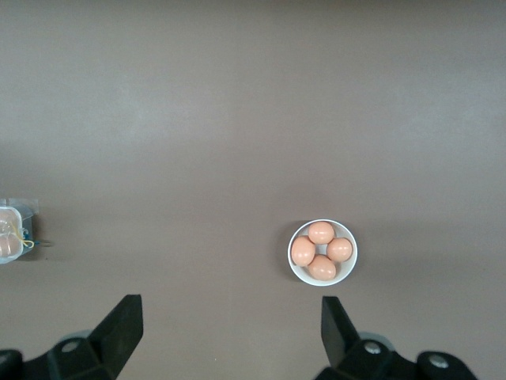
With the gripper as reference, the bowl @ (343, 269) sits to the right.
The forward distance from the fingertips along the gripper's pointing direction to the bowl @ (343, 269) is 35.6 centimeters.
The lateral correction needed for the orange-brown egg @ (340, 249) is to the right.
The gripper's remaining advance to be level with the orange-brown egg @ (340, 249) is 34.6 centimeters.
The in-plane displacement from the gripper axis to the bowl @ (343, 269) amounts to 16.9 centimeters right and 11.9 centimeters down.
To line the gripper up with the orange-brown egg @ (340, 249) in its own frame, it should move 15.9 centimeters right and 8.0 centimeters down.
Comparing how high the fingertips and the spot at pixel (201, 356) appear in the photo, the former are higher.
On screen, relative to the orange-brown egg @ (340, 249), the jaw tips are lower.
